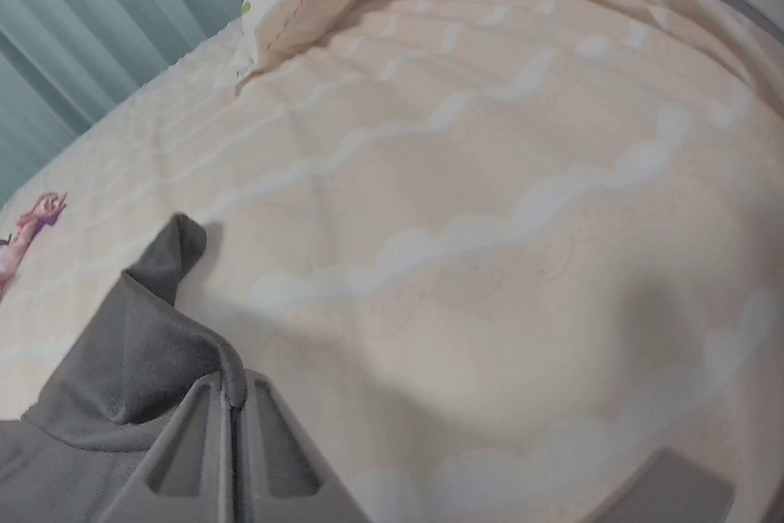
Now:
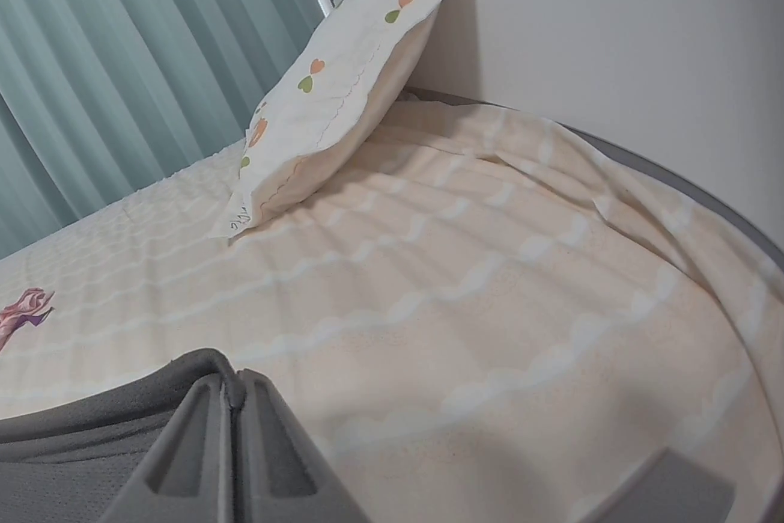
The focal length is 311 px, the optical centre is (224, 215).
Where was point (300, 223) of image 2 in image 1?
[314, 57]
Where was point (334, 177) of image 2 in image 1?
[349, 11]
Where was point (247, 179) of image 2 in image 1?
[249, 22]
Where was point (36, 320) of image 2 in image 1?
[52, 221]
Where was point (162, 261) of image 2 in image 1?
[168, 130]
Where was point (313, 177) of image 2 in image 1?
[324, 8]
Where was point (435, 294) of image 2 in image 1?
[485, 94]
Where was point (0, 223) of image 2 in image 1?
[16, 151]
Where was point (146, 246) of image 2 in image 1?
[153, 124]
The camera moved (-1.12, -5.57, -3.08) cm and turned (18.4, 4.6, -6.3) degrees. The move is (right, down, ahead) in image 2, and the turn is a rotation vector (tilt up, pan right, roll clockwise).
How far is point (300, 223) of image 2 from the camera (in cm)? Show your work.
Same point in image 1: (314, 57)
Lens distortion: too large to triangulate
Depth by eye ≈ 33.8 cm
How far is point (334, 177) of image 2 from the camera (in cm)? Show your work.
Same point in image 1: (349, 11)
Lens distortion: too large to triangulate
Depth by eye ≈ 38.8 cm
